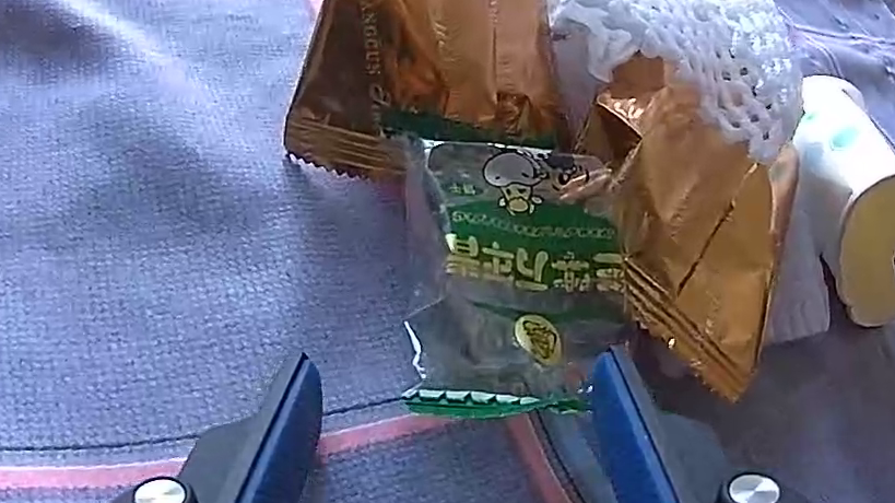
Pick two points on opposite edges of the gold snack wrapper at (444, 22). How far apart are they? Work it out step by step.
Physical span ≈ 5.4 cm
Edges: (320, 8), (547, 35)
Span in the image = sqrt((547 - 320)^2 + (35 - 8)^2) = 229 px
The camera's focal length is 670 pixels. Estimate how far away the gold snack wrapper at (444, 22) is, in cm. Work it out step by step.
Distance = focal length * physical span / span in the image = 670 * 5.4 / 229 = 15.8 cm
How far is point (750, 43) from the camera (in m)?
0.153
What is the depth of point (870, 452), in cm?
17.7
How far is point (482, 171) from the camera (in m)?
0.148
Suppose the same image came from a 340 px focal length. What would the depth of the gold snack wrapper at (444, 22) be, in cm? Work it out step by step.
Distance = focal length * physical span / span in the image = 340 * 5.4 / 229 = 8.0 cm
